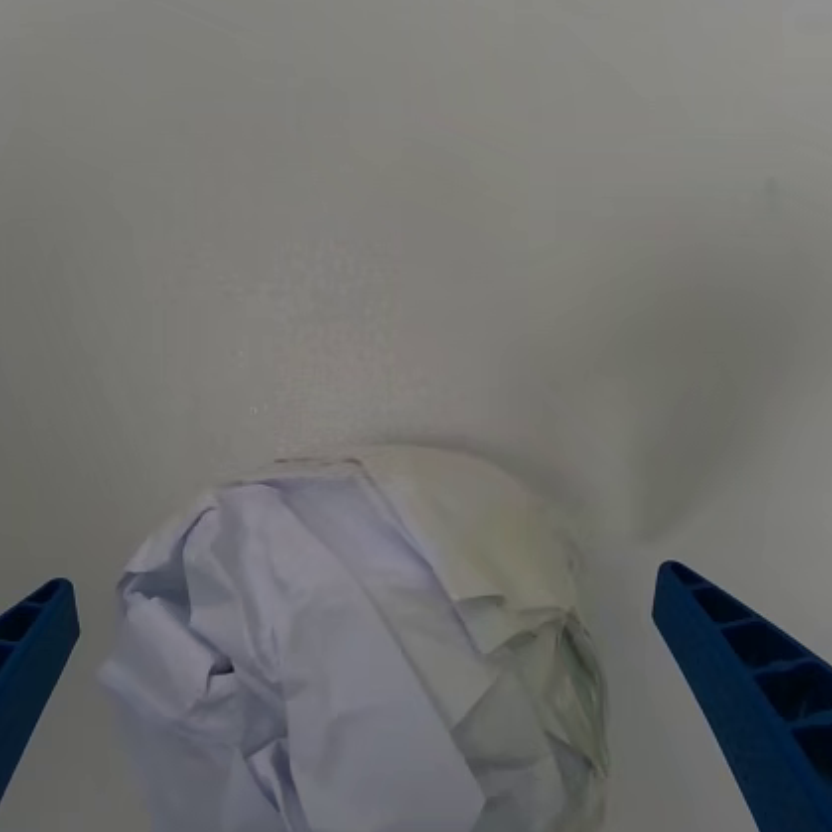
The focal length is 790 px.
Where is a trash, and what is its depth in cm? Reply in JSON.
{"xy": [372, 715], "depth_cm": 8.0}
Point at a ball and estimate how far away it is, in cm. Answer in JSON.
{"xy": [360, 586], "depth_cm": 8.9}
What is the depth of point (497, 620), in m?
0.090
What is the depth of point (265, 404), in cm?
16.0
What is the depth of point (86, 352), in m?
0.164
